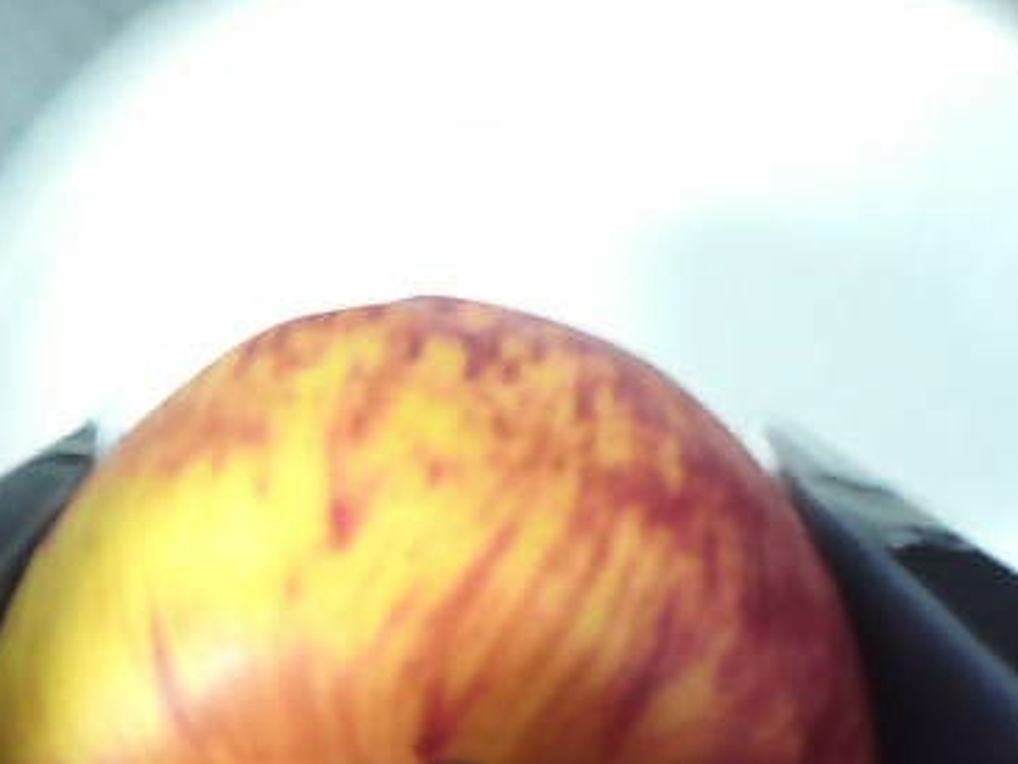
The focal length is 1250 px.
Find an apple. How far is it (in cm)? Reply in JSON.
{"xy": [428, 536], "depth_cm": 7.7}
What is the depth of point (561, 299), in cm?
20.3
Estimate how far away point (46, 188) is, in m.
0.20
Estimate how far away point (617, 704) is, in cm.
7.4
